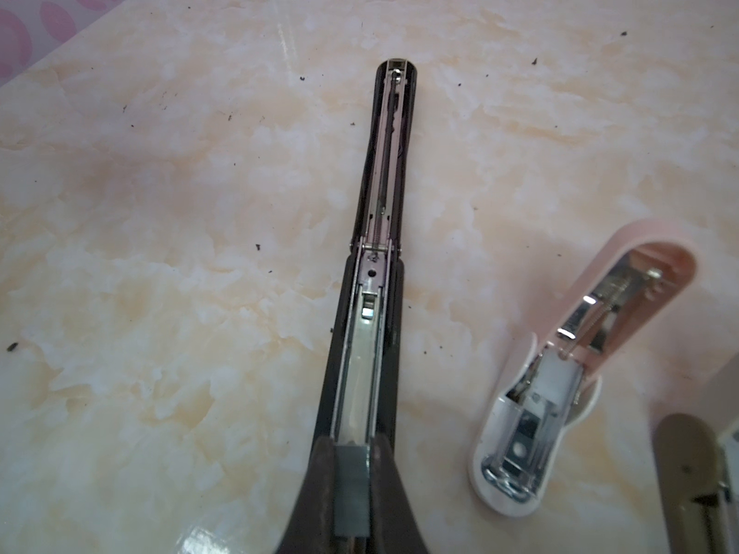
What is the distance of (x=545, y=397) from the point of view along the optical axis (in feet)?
0.421

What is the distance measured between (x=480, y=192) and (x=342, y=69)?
0.156 m

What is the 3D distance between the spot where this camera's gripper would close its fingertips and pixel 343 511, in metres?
0.020

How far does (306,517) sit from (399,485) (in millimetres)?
22

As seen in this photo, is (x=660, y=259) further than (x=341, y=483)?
Yes

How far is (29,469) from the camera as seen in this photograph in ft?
0.431

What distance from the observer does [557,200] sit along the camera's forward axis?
19.4 centimetres

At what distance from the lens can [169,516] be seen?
12.5cm

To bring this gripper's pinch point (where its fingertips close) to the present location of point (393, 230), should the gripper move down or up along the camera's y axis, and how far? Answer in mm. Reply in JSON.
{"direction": "up", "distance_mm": 72}

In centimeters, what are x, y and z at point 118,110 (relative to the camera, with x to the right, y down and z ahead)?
(-20.8, -12.9, 24.2)

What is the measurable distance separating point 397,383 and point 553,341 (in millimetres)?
66

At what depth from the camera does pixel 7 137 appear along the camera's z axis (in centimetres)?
23.1

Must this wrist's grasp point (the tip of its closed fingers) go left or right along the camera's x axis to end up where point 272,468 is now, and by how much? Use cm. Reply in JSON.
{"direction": "left", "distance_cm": 3.5}

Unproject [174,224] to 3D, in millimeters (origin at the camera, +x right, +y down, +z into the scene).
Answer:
(-126, -32, 191)

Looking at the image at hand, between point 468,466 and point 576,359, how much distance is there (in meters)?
0.060

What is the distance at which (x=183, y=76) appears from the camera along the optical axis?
0.851 ft

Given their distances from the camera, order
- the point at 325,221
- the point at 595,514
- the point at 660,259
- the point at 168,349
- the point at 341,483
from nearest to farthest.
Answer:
the point at 341,483, the point at 660,259, the point at 595,514, the point at 168,349, the point at 325,221

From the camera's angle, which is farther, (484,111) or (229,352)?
(484,111)

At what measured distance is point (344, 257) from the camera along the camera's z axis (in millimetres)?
179

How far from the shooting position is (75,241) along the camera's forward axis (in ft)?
0.609

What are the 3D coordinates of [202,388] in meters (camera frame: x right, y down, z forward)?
(-0.083, 0.051, 0.147)

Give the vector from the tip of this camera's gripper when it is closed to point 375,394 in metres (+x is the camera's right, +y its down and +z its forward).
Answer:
(0.009, -0.006, 0.034)

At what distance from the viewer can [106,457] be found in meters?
0.134

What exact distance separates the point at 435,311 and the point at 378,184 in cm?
7.0

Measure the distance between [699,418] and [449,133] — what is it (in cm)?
18.6

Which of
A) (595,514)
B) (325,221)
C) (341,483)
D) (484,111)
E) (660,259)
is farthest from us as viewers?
(484,111)
